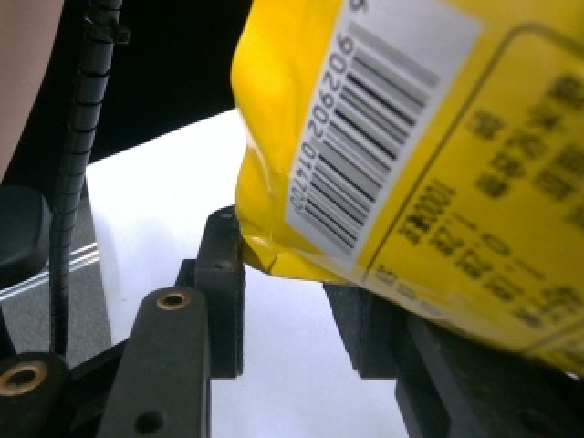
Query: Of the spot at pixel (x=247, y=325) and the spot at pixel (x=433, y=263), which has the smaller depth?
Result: Of the spot at pixel (x=433, y=263) and the spot at pixel (x=247, y=325), the one nearer the lens is the spot at pixel (x=433, y=263).
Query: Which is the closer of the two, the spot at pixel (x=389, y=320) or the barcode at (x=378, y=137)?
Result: The nearer to the camera, of the spot at pixel (x=389, y=320) and the barcode at (x=378, y=137), is the barcode at (x=378, y=137).
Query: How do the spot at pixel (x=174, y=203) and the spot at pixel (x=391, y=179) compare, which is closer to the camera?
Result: Weighing the spot at pixel (x=174, y=203) against the spot at pixel (x=391, y=179) for camera distance, the nearer is the spot at pixel (x=391, y=179).
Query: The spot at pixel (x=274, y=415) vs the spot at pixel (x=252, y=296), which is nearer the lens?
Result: Out of the spot at pixel (x=274, y=415) and the spot at pixel (x=252, y=296), closest to the camera is the spot at pixel (x=274, y=415).
